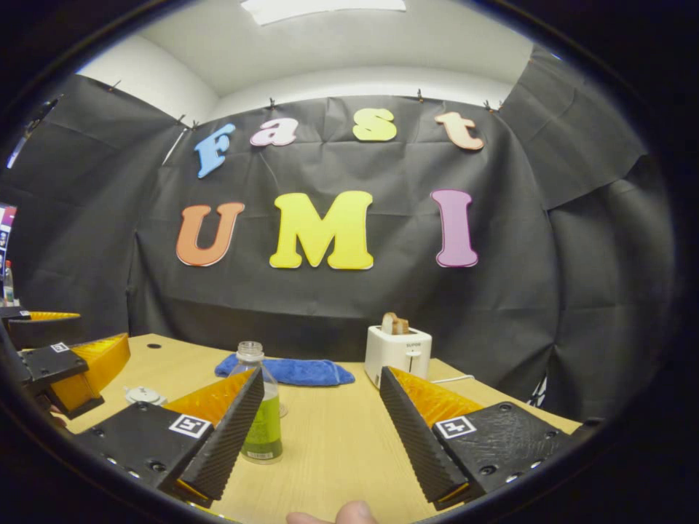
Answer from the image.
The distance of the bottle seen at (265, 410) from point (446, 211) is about 0.78 metres.
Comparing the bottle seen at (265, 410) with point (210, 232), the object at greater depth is point (210, 232).
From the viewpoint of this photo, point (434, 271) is 0.71 metres away.
